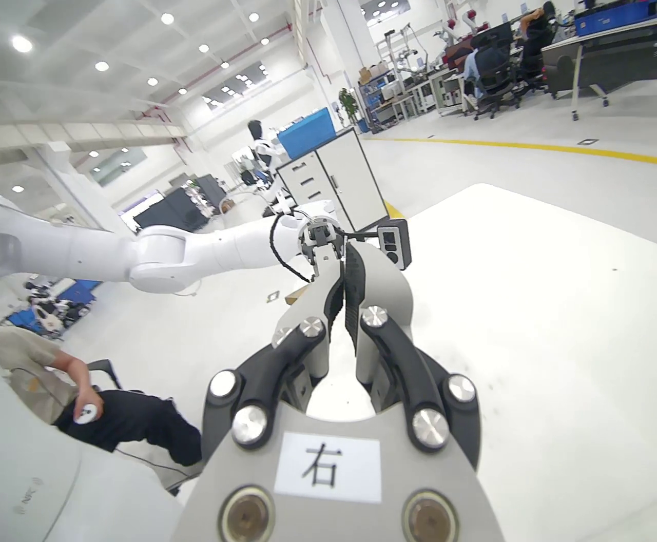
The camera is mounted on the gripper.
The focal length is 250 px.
distant one of the surface at [426, 283], the surface at [207, 345] ... surface at [207, 345]
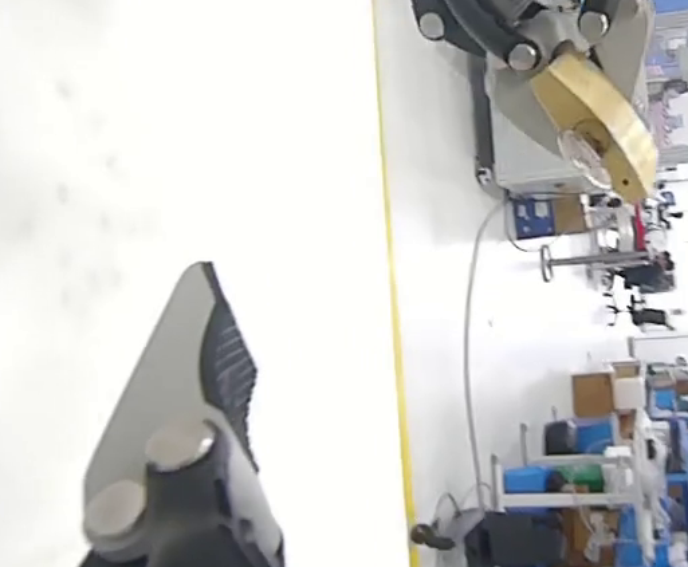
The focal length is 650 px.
distant one of the lock at [610, 121], the surface at [508, 282] ... surface at [508, 282]
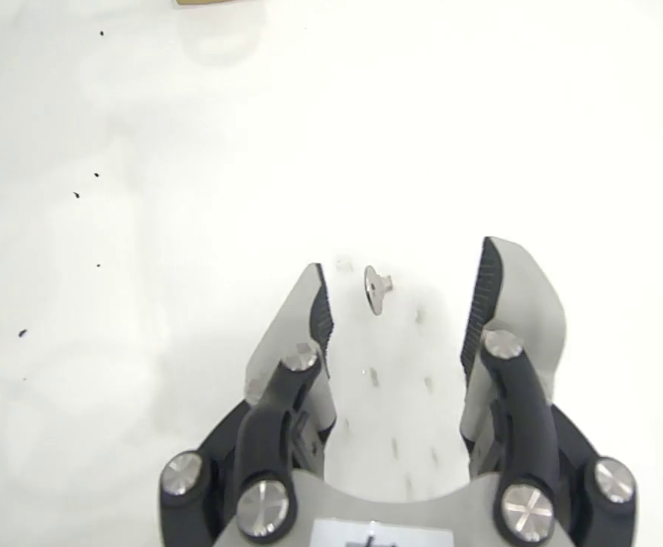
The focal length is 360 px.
distant one of the surface at [301, 266], the surface at [205, 470] ... surface at [301, 266]
